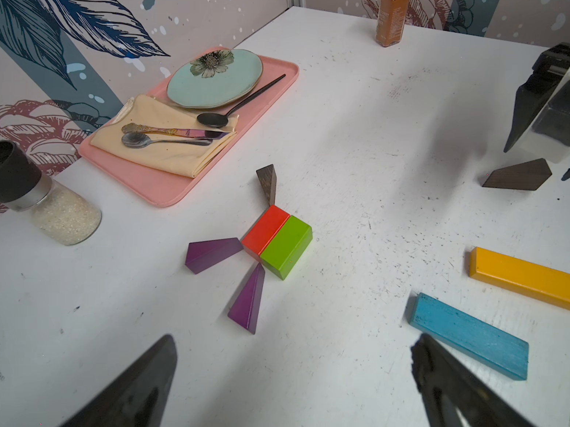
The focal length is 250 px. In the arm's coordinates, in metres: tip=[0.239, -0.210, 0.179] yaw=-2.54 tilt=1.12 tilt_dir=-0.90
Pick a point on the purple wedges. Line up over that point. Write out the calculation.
Purple wedges: pixel (212, 253)
Spot straight below the gripper: (317, 377)
Gap right in the picture: about -0.115 m
Gap up in the picture: about 0.113 m
Picture right, in the arm's axes = (cos(yaw), sin(yaw)) = (cos(-2.54), sin(-2.54)) = (-0.824, -0.566)
Picture up, in the arm's axes = (-sin(yaw), cos(yaw)) = (0.566, -0.824)
Move = gap right * picture right + gap up * picture up = -0.115 * (-0.824, -0.566) + 0.113 * (0.566, -0.824) = (0.159, -0.028) m
Target = tip + move = (0.239, -0.210) + (0.159, -0.028) = (0.398, -0.238) m
Length of the move = sqrt(0.159^2 + (-0.028)^2) = 0.161 m
Lined up to begin with (within 0.02 m)? 0.161 >= 0.02, so no
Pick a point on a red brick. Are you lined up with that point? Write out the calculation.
Red brick: pixel (264, 229)
Spot straight below the gripper: (317, 377)
Gap right in the picture: about -0.053 m
Gap up in the picture: about 0.136 m
Picture right, in the arm's axes = (cos(yaw), sin(yaw)) = (cos(-2.54), sin(-2.54)) = (-0.824, -0.566)
Picture up, in the arm's axes = (-sin(yaw), cos(yaw)) = (0.566, -0.824)
Move = gap right * picture right + gap up * picture up = -0.053 * (-0.824, -0.566) + 0.136 * (0.566, -0.824) = (0.121, -0.082) m
Target = tip + move = (0.239, -0.210) + (0.121, -0.082) = (0.360, -0.292) m
Length of the move = sqrt(0.121^2 + (-0.082)^2) = 0.146 m
Lined up (within 0.02 m)? 0.146 >= 0.02, so no
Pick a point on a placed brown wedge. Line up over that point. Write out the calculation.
Placed brown wedge: pixel (267, 184)
Spot straight below the gripper: (317, 377)
Gap right in the picture: about -0.053 m
Gap up in the picture: about 0.199 m
Picture right, in the arm's axes = (cos(yaw), sin(yaw)) = (cos(-2.54), sin(-2.54)) = (-0.824, -0.566)
Picture up, in the arm's axes = (-sin(yaw), cos(yaw)) = (0.566, -0.824)
Move = gap right * picture right + gap up * picture up = -0.053 * (-0.824, -0.566) + 0.199 * (0.566, -0.824) = (0.156, -0.134) m
Target = tip + move = (0.239, -0.210) + (0.156, -0.134) = (0.395, -0.344) m
Length of the move = sqrt(0.156^2 + (-0.134)^2) = 0.206 m
Lined up to begin with (within 0.02 m)? 0.206 >= 0.02, so no
